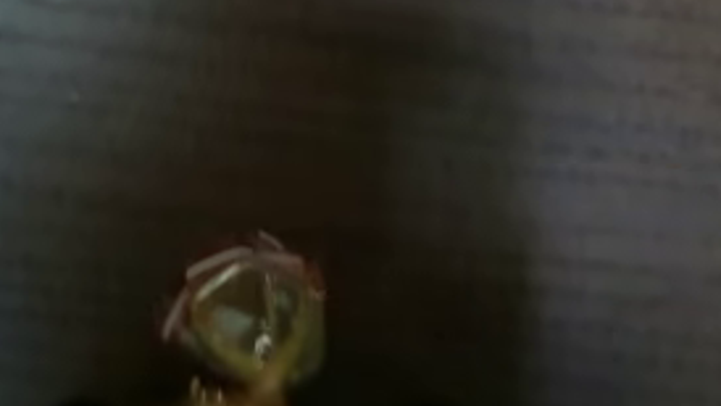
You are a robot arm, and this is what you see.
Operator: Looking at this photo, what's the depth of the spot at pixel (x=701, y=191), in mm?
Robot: around 102 mm
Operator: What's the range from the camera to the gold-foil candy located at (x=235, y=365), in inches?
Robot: around 3.4 in
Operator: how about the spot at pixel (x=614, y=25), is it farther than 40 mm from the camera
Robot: yes
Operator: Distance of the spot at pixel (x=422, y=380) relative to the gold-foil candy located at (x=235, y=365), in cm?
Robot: around 2.7 cm
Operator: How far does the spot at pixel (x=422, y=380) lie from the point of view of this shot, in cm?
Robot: around 10.4 cm
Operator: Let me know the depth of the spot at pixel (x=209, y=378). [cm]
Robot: around 8.8 cm
